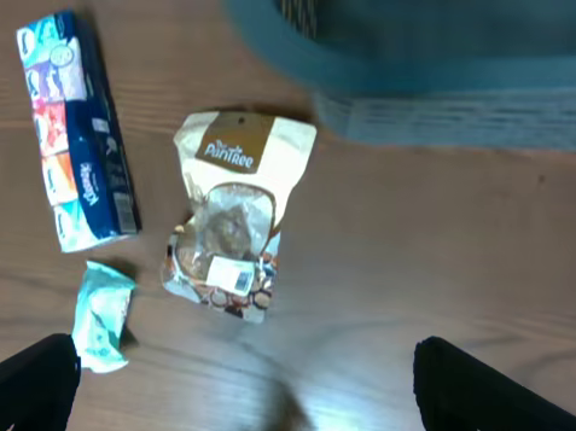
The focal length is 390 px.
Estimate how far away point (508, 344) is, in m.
0.40
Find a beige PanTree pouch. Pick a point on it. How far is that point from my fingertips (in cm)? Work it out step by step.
Where the fingertips would meet: at (240, 356), depth ~ 9.5 cm
Beige PanTree pouch: at (245, 150), depth ~ 40.0 cm
Ahead = object depth - fingertip depth = 40.0 - 9.5 = 30.5 cm
Right of the fingertips ~ 0.2 cm
Down from the fingertips ~ -10.2 cm
Distance = sqrt(ahead**2 + right**2 + down**2) = sqrt(30.5**2 + 0.2**2 + (-10.2)**2) = 32.2 cm
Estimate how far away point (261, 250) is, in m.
0.43
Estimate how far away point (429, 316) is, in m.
0.41
